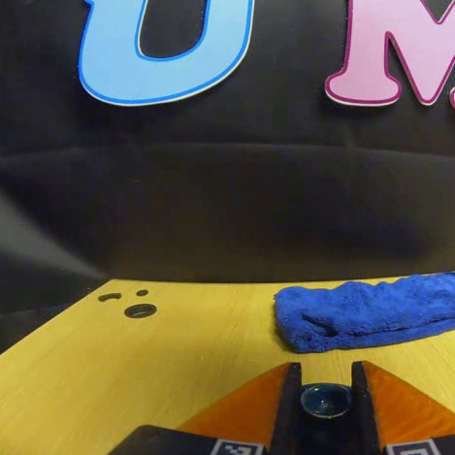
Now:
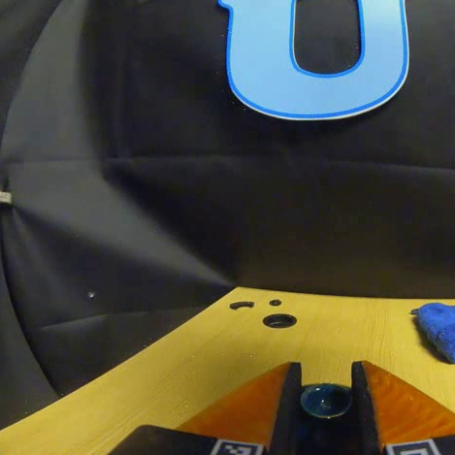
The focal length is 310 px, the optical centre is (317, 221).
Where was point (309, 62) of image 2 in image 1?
[152, 47]
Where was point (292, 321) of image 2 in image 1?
[153, 311]
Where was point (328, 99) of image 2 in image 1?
[166, 82]
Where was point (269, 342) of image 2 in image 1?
[126, 333]
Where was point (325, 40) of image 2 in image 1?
[171, 24]
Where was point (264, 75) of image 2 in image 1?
[110, 63]
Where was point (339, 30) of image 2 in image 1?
[186, 13]
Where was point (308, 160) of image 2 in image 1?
[150, 146]
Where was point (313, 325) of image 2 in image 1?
[172, 314]
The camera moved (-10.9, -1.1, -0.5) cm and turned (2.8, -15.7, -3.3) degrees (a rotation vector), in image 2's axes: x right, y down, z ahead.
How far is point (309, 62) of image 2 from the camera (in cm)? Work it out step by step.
In image 1: (152, 47)
Lens distortion: too large to triangulate
Depth ≈ 41.0 cm
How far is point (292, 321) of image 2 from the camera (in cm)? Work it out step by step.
In image 1: (153, 311)
Lens distortion: too large to triangulate
Depth ≈ 48.4 cm
